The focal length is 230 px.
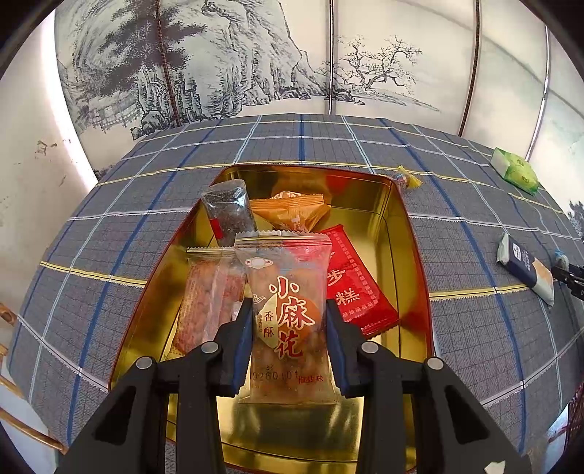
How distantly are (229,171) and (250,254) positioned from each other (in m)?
0.138

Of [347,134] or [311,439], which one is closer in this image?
[311,439]

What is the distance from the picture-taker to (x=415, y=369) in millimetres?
65

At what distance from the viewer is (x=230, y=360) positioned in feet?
0.237

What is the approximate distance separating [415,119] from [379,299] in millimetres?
719

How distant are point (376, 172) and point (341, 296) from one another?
224 mm

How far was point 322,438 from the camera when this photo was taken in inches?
4.14

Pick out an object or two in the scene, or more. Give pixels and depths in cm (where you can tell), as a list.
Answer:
- clear twist-snack packet [288, 310]
- open gold tin [412, 263]: 14.3 cm
- reddish clear packet [208, 295]
- orange packet [292, 212]: 20.0 cm
- dark seed packet [230, 212]: 17.5 cm
- red packet [350, 284]: 16.5 cm

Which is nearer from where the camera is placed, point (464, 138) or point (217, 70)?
point (217, 70)

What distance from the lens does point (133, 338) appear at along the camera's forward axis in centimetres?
10.8

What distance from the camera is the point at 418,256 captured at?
136 mm

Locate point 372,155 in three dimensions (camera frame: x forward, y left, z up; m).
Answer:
(0.340, -0.138, 0.157)

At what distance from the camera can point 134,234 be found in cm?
23.1

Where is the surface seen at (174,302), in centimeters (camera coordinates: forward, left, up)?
(15.9, 9.3, -4.4)

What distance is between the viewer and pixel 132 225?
24.2 centimetres

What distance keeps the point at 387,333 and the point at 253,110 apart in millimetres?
692

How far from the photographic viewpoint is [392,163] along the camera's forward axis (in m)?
0.322

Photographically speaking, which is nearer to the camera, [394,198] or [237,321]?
[237,321]
